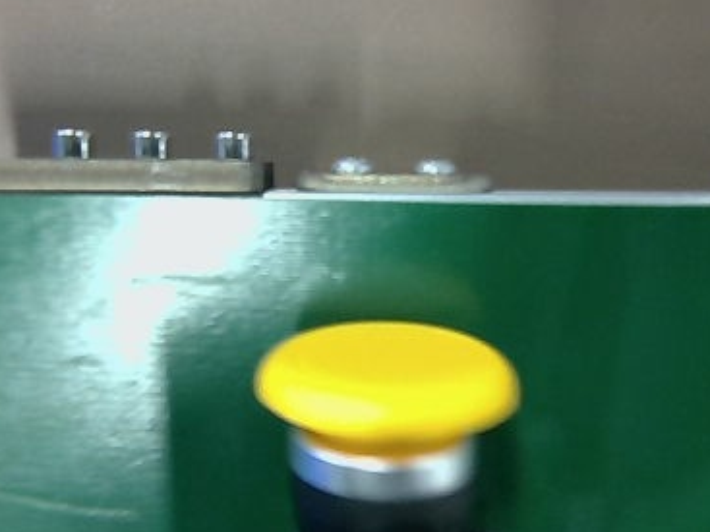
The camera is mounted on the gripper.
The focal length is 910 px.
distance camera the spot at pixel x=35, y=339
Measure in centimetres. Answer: I'd estimate 17.6cm.
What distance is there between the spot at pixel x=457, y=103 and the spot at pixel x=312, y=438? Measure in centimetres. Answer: Roughly 10.8cm.
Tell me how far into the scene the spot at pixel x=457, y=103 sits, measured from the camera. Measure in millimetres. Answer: Somewhere near 226mm.
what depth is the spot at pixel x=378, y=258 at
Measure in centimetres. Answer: Approximately 17.5cm.
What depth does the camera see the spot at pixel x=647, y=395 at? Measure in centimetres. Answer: Looks like 17.9cm.
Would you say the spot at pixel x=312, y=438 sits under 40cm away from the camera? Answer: Yes.
